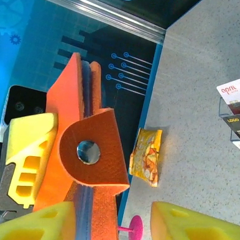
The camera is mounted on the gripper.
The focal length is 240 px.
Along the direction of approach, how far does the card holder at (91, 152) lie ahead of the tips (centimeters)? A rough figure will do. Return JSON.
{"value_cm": 2}
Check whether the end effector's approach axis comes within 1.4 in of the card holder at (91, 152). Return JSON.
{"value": true}
